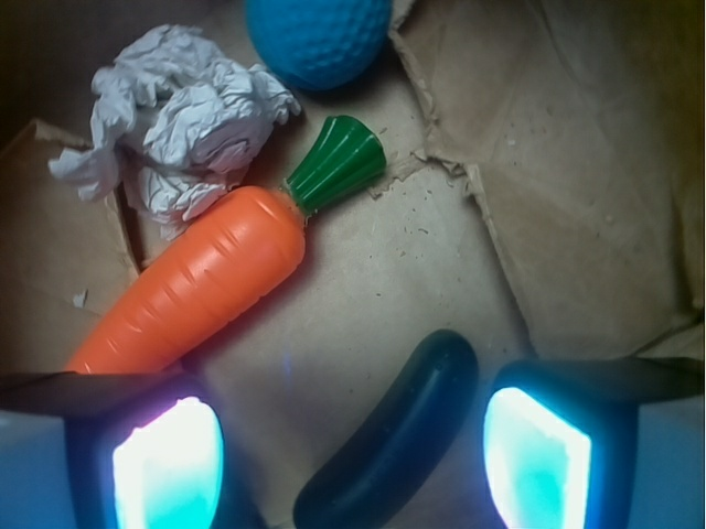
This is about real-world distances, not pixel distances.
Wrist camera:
The straight-line distance between the point at (592, 33) and the point at (21, 35) is 18.1 centimetres.
Seen from the camera, the point at (570, 281) lies at a depth of 10.6 centimetres.
Measured from the camera, the point at (592, 33) is 10.3 centimetres away.
The point at (266, 130) sits 10.0 centimetres from the camera.
